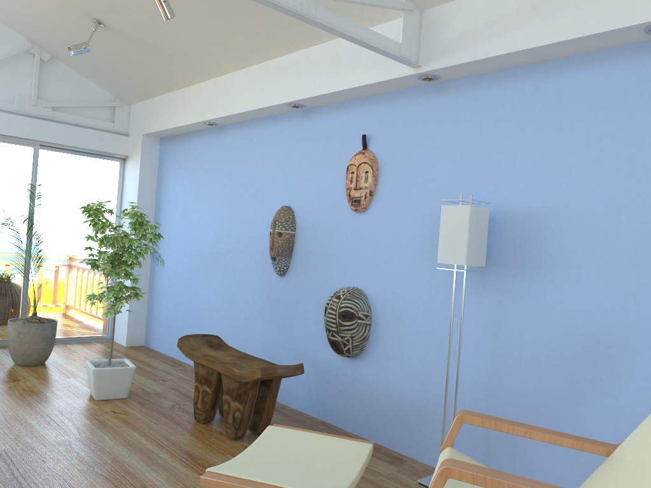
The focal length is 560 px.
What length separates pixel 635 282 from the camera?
2.45 metres

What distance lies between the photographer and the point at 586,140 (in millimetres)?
2641

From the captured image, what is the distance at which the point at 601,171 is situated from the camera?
102 inches

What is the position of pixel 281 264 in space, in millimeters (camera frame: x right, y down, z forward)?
(-325, 149, 4208)

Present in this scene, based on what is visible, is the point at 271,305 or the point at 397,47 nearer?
the point at 397,47

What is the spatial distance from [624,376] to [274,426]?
1534mm

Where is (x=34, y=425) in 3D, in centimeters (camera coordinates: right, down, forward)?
(-173, 108, 334)

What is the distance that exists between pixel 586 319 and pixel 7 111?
5.25 m

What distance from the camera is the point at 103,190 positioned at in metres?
6.01

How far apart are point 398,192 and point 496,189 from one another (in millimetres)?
675

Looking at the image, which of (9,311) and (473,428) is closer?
(473,428)

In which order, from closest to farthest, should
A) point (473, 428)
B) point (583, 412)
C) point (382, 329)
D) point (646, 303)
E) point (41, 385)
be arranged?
point (646, 303)
point (583, 412)
point (473, 428)
point (382, 329)
point (41, 385)

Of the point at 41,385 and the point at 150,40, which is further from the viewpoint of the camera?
the point at 150,40

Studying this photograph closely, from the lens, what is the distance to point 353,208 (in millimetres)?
3711

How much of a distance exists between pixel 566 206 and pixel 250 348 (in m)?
2.74

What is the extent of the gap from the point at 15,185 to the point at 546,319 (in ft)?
16.2

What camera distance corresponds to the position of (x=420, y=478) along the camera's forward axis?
2999 mm

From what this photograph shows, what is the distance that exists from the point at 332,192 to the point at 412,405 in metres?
1.51

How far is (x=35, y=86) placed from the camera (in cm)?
544

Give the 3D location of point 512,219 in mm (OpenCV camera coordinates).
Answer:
(962, -126, 2897)

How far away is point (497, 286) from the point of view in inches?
116

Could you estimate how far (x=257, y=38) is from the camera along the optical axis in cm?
401

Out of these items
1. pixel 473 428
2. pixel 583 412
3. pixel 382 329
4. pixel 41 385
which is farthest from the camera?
pixel 41 385
